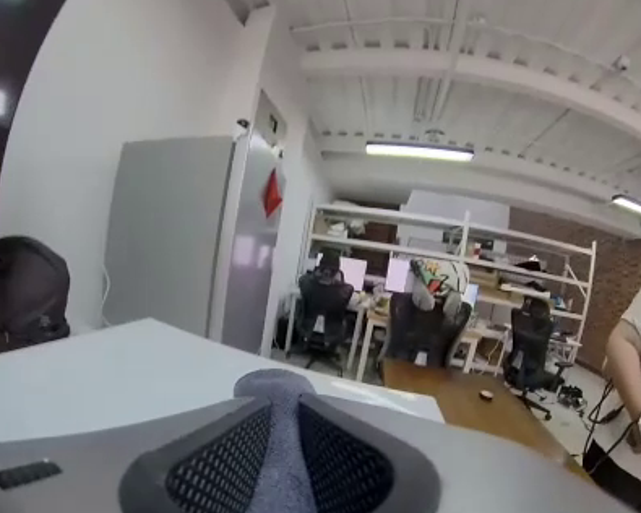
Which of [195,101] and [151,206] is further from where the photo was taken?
[195,101]

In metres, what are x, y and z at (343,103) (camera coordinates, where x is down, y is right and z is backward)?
(-1.782, 0.300, -2.626)

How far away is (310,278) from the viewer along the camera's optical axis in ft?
7.98

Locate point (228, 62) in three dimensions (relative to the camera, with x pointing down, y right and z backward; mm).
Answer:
(-1282, -561, -1296)

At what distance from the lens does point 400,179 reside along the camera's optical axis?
11.468 ft

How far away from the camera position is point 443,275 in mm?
1399

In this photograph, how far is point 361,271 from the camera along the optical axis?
2948mm

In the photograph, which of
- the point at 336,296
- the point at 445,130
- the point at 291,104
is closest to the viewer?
the point at 291,104

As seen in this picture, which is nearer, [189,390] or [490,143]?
[189,390]

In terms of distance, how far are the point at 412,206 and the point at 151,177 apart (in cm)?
395.1

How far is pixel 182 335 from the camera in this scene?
0.34 metres

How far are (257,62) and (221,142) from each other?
1078 mm

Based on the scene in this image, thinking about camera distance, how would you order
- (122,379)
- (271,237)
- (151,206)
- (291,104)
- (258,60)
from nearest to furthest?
(122,379)
(151,206)
(271,237)
(258,60)
(291,104)

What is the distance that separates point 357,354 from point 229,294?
2529 mm

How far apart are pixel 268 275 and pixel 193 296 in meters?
0.45

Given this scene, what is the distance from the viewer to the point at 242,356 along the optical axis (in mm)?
321

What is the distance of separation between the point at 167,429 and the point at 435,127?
3561 millimetres

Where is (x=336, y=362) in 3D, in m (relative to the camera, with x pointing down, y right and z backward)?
(1.243, 0.210, -2.739)

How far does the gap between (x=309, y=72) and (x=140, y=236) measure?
6.741 feet

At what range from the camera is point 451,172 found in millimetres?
3338

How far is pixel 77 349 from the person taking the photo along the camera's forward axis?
0.20 metres

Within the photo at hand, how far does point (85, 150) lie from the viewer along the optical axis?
2.012ft

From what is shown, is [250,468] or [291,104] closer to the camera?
[250,468]
